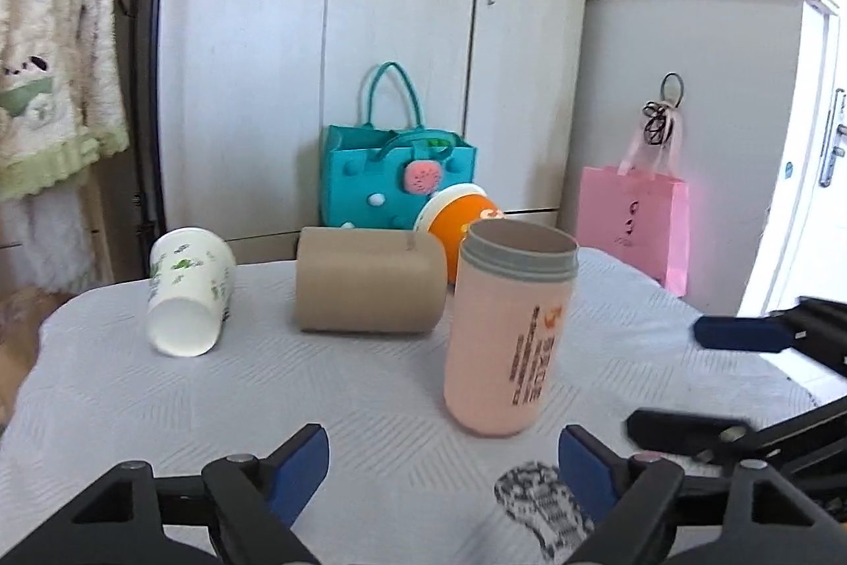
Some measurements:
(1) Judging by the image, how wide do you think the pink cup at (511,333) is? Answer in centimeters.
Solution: ~5.7 cm.
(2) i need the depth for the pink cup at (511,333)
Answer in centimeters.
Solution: ~24.0 cm.
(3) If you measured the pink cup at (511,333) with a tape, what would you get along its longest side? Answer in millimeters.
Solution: ~120 mm.
